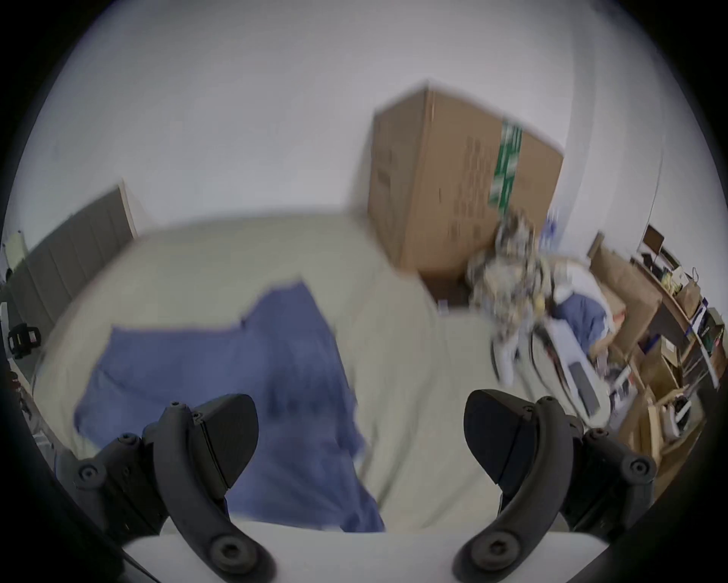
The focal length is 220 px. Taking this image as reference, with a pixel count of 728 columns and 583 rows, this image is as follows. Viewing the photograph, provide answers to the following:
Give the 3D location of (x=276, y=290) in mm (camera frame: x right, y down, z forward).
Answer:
(-210, -5, 489)

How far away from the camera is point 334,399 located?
1.047ft

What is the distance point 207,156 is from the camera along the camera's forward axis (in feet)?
2.43

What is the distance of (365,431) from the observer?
29.0 cm

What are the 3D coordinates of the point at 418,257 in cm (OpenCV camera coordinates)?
(15.9, -10.1, 61.2)

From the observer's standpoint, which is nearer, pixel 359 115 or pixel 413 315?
pixel 413 315

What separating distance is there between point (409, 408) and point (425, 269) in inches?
16.78

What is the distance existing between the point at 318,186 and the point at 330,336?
2.778ft

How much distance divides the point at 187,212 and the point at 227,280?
0.84m

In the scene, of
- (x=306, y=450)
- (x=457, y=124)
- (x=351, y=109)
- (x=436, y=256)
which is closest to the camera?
(x=306, y=450)

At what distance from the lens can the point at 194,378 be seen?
0.28 meters

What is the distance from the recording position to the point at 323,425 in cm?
28.3

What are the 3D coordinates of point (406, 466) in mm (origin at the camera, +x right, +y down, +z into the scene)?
(63, 259, 250)

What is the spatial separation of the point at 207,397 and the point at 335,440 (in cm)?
22.2

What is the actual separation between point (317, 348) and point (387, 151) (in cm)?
69.7

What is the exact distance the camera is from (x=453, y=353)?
42.8 centimetres

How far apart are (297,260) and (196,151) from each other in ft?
2.91

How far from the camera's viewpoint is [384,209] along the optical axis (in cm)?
72.6

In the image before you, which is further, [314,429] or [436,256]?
[436,256]

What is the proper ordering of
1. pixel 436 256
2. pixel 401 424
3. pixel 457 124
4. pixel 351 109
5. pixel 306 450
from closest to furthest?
pixel 306 450 < pixel 401 424 < pixel 457 124 < pixel 436 256 < pixel 351 109

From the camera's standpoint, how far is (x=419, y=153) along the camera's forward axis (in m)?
0.43

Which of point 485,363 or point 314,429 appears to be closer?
point 314,429

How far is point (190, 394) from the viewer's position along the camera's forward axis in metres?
0.26
